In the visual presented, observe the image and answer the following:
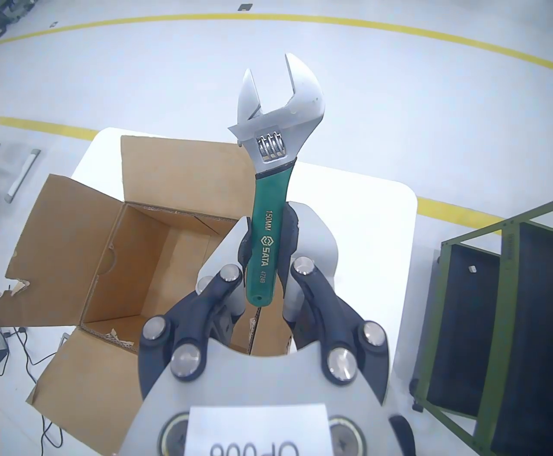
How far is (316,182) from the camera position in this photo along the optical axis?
0.528 metres

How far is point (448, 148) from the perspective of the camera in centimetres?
120.8

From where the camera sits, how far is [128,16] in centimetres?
214.9

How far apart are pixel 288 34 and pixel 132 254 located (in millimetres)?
2190

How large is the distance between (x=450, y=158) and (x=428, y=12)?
1.680 metres

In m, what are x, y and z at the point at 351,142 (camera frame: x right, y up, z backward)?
(0.529, 0.495, -1.304)

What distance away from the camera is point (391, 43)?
157.5 centimetres

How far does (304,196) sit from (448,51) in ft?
7.006

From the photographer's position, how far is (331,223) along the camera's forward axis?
1.597 ft

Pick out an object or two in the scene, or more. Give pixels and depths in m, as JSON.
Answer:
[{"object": "box", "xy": [103, 258], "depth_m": 0.365}, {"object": "wrench", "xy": [275, 185], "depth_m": 0.115}]

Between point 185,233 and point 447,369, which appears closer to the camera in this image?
point 185,233

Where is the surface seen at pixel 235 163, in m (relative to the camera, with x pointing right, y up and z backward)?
(-0.052, 0.085, -0.318)

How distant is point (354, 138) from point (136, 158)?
51.23 inches

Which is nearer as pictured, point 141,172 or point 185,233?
point 141,172

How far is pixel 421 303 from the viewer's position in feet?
2.983

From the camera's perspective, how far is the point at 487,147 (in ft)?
3.879

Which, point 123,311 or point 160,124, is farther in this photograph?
point 160,124

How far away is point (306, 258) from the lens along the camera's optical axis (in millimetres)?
90
